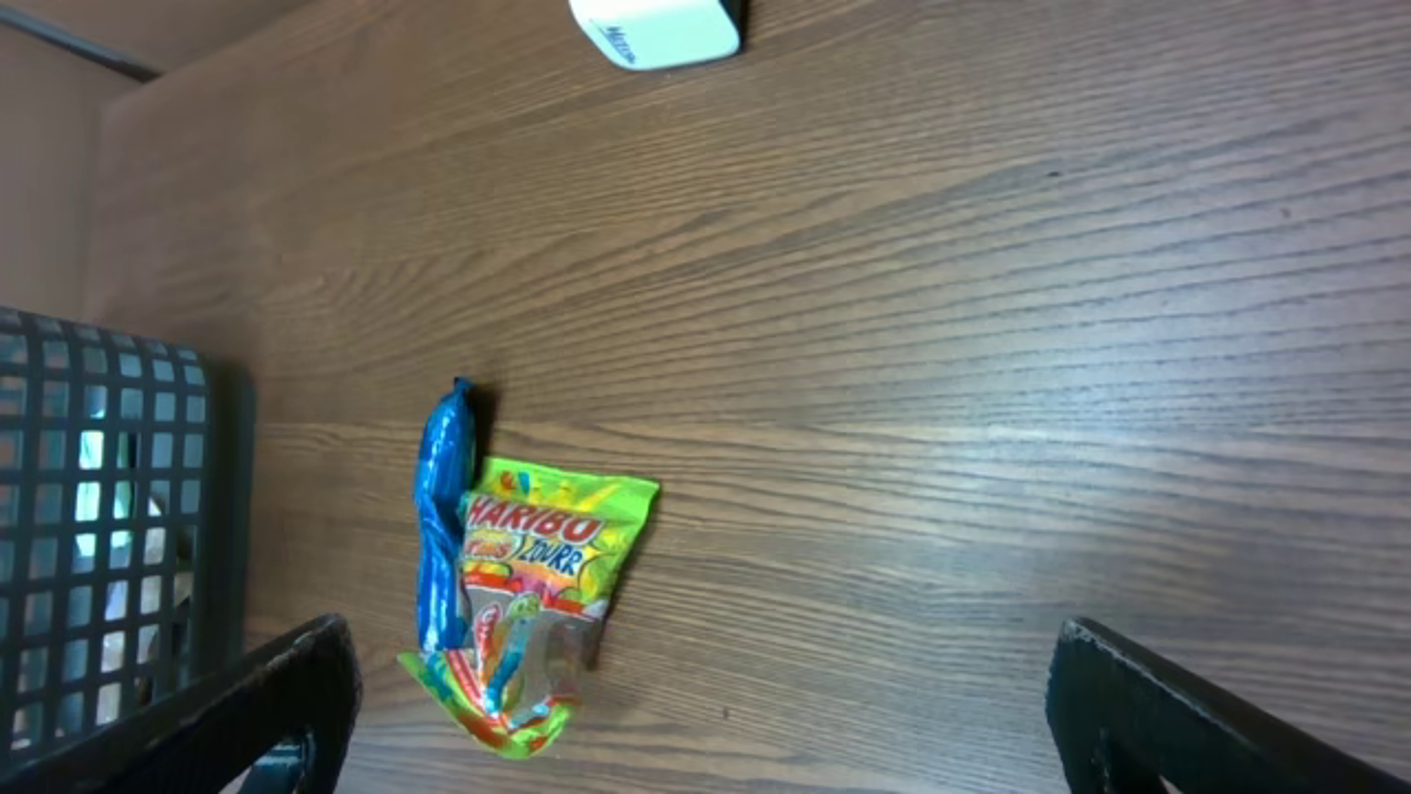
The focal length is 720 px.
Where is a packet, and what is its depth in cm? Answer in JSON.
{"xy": [552, 519], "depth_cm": 40.2}
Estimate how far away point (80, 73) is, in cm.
84.4
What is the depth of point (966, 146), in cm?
33.9
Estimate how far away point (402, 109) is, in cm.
55.8
